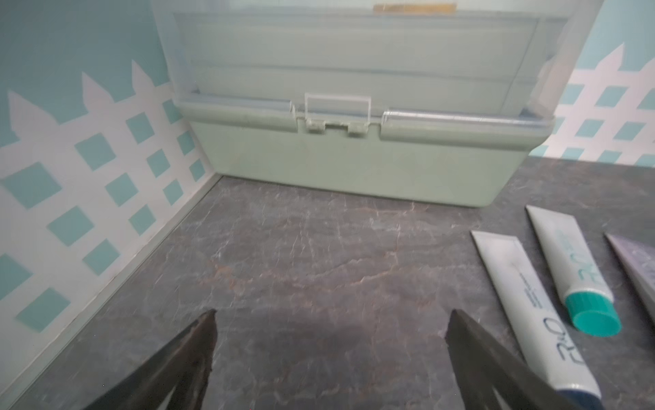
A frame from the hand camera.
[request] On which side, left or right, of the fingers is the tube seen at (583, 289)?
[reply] Right.
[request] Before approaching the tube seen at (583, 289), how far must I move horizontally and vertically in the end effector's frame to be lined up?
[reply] Right by 0.21m, down by 0.06m.
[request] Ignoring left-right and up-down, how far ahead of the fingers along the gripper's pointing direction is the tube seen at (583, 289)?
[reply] 0.08m.
